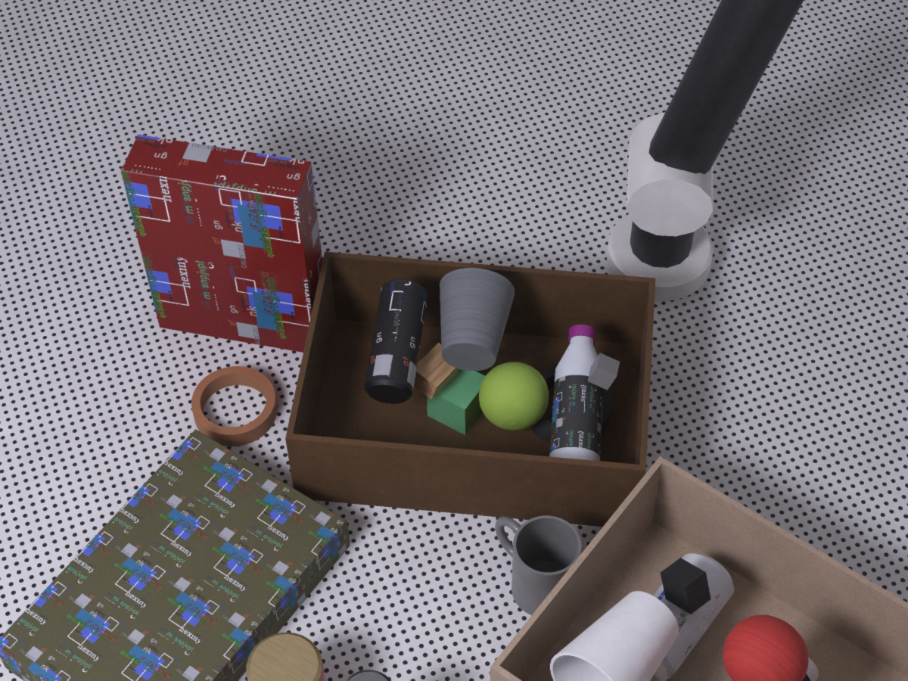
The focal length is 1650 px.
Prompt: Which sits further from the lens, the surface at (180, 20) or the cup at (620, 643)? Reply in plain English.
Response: As for the cup at (620, 643) and the surface at (180, 20), the farther away is the surface at (180, 20).

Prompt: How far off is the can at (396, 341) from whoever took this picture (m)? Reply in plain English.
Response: In this image, the depth of the can at (396, 341) is roughly 1.79 meters.

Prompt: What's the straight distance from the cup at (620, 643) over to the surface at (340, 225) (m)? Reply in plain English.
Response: The 3D distance between the cup at (620, 643) and the surface at (340, 225) comes to 0.74 meters.

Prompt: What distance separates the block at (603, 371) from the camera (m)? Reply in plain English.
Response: The block at (603, 371) appears at a camera distance of 1.80 meters.

